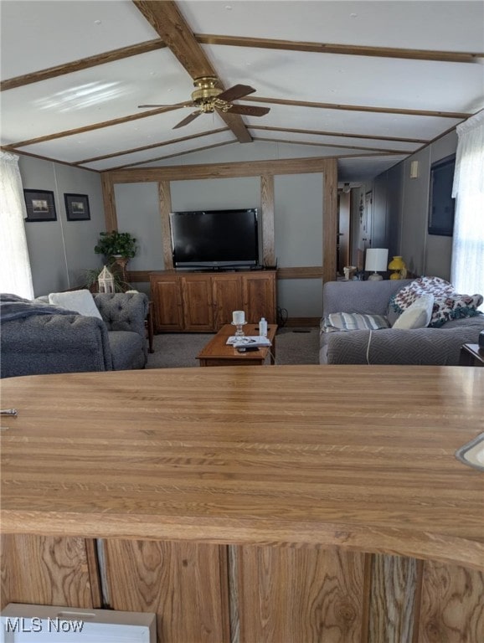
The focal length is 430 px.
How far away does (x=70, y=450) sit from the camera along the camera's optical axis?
0.87 m

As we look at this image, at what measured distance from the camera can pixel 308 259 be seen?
236 inches

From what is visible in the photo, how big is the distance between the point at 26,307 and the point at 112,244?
10.0 feet

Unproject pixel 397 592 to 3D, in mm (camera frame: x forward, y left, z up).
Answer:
(752, -274, -479)

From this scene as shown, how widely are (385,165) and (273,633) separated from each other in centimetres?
665

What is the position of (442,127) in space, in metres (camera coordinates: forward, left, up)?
(3.94, -1.86, 1.79)

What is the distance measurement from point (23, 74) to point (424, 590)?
3.27 meters

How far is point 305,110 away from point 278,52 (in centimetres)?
140

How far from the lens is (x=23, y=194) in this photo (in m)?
4.38

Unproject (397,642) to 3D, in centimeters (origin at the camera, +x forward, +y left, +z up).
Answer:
(76, -28, -57)

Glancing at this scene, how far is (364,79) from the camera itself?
2961 mm

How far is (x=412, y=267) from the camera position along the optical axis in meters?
5.29

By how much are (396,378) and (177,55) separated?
8.48 feet

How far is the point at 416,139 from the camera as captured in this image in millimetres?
4539

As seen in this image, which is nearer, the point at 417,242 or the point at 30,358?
the point at 30,358

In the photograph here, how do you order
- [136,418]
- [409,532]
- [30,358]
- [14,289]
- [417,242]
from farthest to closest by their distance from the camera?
1. [417,242]
2. [14,289]
3. [30,358]
4. [136,418]
5. [409,532]

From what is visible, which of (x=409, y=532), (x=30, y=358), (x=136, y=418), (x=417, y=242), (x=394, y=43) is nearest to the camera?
(x=409, y=532)

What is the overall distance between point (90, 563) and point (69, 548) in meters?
0.05

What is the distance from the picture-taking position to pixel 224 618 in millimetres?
776

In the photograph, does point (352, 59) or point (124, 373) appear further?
point (352, 59)

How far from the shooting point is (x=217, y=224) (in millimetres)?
5723

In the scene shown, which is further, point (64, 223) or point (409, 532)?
point (64, 223)

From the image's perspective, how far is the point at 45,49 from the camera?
2418mm
